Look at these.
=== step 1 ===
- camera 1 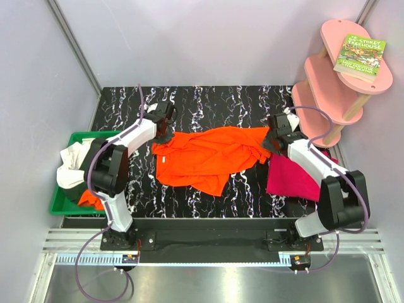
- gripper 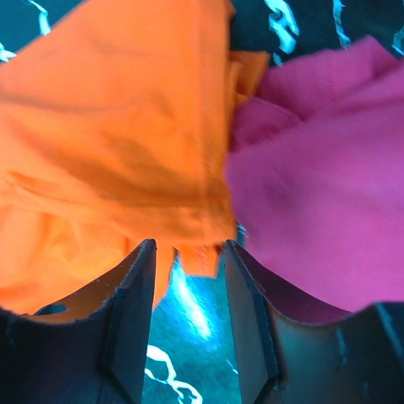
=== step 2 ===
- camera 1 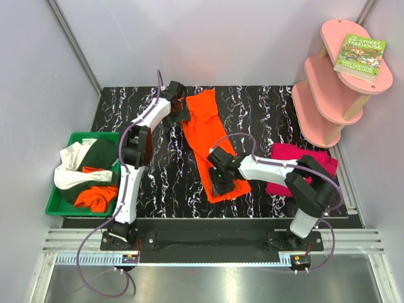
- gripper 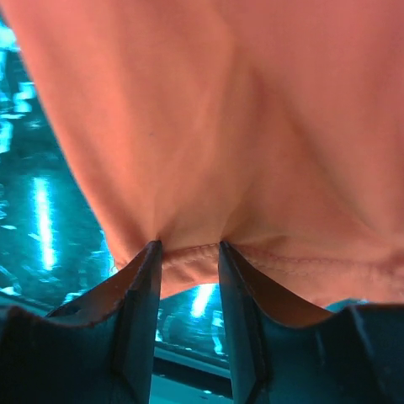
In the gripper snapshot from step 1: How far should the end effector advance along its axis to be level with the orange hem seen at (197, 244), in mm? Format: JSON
{"result_mm": 25}
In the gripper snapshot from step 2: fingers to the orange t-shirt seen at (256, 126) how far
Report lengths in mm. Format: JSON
{"result_mm": 63}
